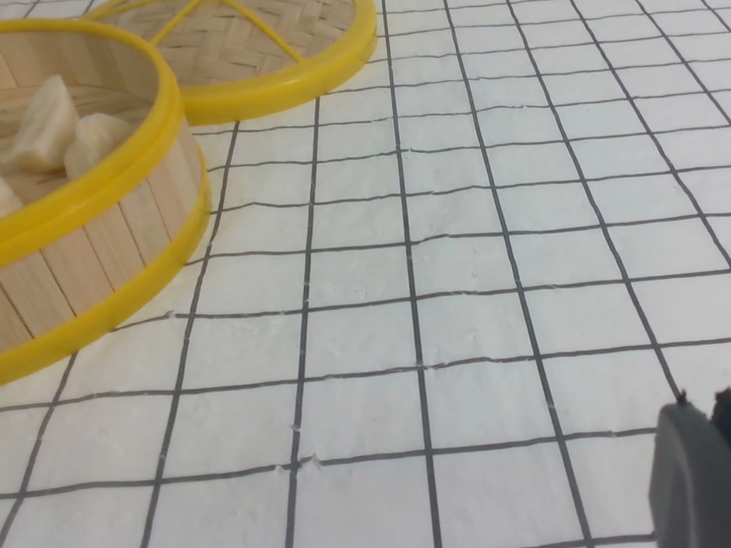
What's the distance to the point at 253,463 from the camera position (mm)? No need to be exact. Don't use digits. -> two hundred fifty-five millimetres
how far is it the point at 253,463 to the point at 532,414
(Unit: mm) No need to be exact. Don't use digits. -> one hundred three millimetres
between the point at 172,147 and the point at 532,414 which is further from camera -> the point at 172,147
I'd like the distance from the camera to the point at 29,505. (Unit: mm) No need to be exact. Don't use digits. -> two hundred fifty-five millimetres
Give me the range from the camera to the point at 698,102. (Unit: mm) No need to be exact. Don't use digits. -> four hundred two millimetres
